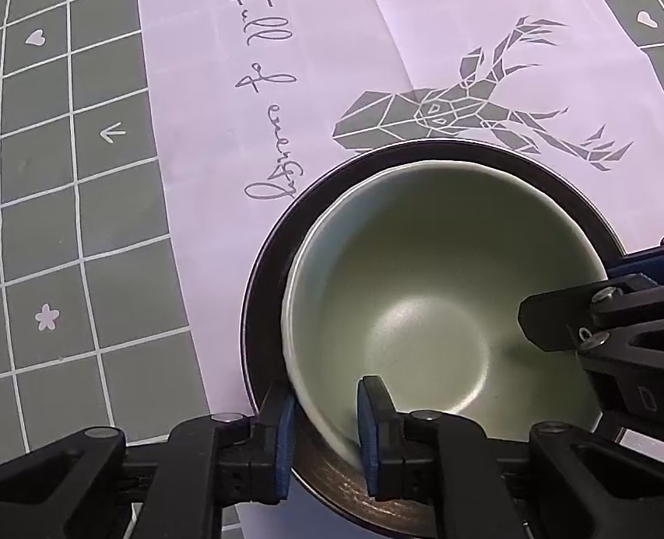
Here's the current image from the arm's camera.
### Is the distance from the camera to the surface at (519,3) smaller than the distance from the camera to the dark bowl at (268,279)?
No.

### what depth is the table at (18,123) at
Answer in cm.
31 cm from the camera.

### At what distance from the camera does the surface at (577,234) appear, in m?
Around 0.16 m.

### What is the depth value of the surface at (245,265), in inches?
It's 11 in away.

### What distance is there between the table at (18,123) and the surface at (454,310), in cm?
Straight line: 28 cm.

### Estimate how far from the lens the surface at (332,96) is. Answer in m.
0.31 m.

